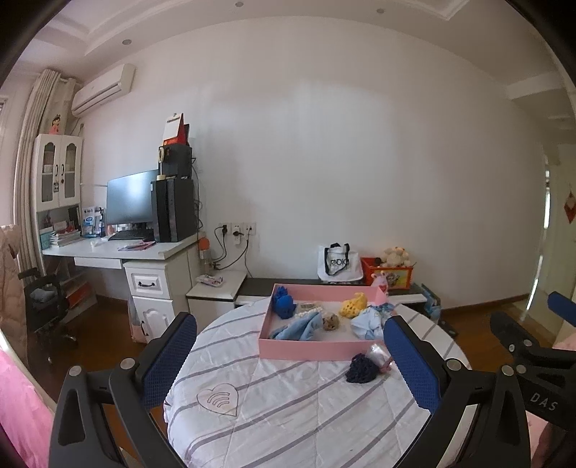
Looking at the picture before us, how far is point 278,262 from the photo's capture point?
1.581 meters

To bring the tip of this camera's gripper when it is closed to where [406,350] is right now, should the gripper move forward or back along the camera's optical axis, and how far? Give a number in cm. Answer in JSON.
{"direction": "back", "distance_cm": 5.0}

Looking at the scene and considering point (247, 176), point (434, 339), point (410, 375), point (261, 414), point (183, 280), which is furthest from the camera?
point (247, 176)

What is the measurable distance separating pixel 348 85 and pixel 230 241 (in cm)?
143.0

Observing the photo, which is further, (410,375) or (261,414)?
(261,414)

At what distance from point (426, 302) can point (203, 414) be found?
56.74 inches

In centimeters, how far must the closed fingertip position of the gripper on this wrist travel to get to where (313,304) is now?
44.0

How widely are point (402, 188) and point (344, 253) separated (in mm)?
655

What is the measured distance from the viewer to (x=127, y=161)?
4.648 feet

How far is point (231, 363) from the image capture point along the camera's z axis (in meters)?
0.357

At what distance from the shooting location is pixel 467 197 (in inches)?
55.11

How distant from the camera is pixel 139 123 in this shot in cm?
133.2

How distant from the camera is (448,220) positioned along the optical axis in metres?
1.464

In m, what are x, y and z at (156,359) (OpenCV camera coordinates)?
(-0.050, 0.040, 0.066)

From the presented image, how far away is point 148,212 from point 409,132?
6.494ft

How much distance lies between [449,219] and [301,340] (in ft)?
5.608

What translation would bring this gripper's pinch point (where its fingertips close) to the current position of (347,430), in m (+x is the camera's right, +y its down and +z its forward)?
(0.077, 0.204, 0.092)

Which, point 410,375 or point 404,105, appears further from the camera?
point 404,105

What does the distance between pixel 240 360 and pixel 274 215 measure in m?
1.214

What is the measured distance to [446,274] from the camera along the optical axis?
1586 mm

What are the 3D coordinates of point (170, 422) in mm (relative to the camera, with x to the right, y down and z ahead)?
(-175, 250, 222)

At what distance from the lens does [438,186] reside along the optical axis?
4.586 feet

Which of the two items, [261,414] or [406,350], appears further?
[261,414]

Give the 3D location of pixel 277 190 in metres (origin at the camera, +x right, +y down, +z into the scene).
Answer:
(-0.084, -0.413, 1.454)

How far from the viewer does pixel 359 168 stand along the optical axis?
1.400 metres

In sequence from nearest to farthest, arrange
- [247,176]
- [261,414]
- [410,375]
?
1. [410,375]
2. [261,414]
3. [247,176]

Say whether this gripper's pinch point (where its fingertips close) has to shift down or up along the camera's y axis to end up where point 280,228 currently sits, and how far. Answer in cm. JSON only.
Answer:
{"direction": "up", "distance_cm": 20.2}
